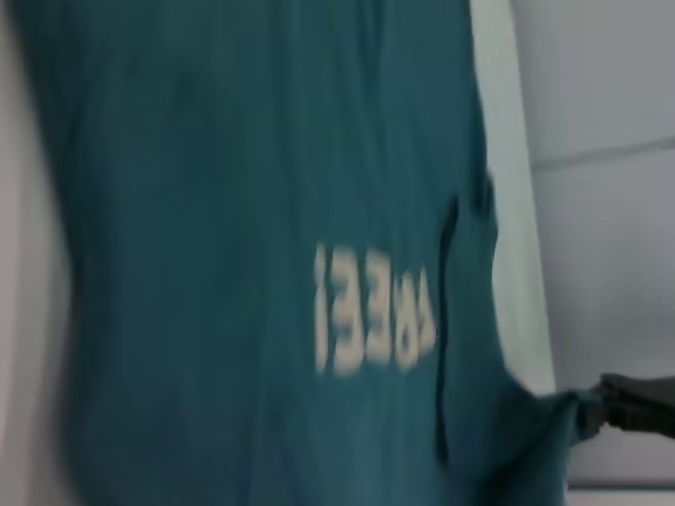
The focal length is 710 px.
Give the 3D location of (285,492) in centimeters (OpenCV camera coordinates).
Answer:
(-2.0, 9.1, 27.2)

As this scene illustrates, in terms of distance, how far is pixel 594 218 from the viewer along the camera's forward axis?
0.909m

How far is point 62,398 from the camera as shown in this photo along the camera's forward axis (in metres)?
0.193

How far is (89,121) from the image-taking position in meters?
0.200

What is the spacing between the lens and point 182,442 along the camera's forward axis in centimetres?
22.1

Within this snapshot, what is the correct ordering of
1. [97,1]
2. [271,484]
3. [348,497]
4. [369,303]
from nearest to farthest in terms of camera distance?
[97,1]
[271,484]
[348,497]
[369,303]

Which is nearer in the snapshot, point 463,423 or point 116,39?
point 116,39

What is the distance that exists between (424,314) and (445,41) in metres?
0.249

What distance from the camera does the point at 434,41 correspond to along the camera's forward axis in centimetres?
54.5

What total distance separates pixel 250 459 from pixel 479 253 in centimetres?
32.5

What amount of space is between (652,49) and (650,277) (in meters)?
0.273

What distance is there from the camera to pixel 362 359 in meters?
0.352

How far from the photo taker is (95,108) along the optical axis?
0.663 feet

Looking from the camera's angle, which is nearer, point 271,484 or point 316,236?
point 271,484

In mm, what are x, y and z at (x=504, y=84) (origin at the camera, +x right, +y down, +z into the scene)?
(186, -189, 807)

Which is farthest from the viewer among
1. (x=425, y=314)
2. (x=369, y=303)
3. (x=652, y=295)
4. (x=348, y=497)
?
(x=652, y=295)

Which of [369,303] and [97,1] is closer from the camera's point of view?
[97,1]

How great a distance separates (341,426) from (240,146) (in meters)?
0.134

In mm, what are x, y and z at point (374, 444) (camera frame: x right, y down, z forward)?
(18, 93, 349)

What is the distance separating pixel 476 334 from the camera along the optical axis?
1.676 ft

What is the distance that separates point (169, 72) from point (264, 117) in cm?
6.5

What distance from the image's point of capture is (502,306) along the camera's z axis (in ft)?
2.210

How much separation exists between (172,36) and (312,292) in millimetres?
125
